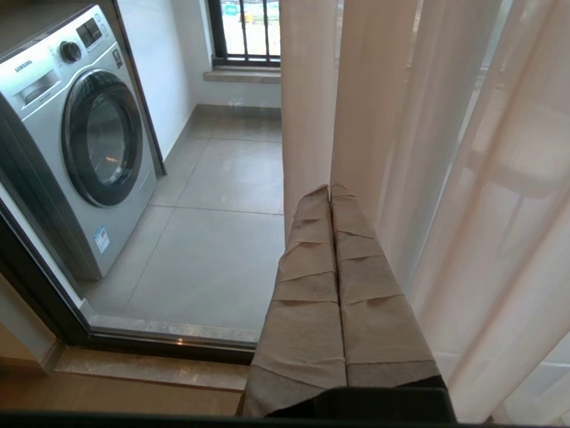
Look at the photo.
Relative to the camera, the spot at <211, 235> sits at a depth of 150.5 centimeters.
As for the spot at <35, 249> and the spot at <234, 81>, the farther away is the spot at <234, 81>.
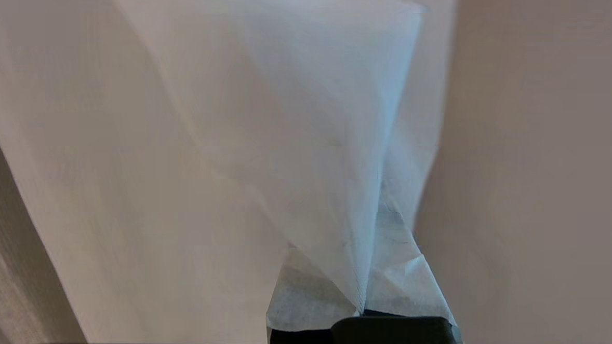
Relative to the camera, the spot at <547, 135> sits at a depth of 16.5 centimeters.
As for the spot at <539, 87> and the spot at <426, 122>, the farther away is the spot at <426, 122>.
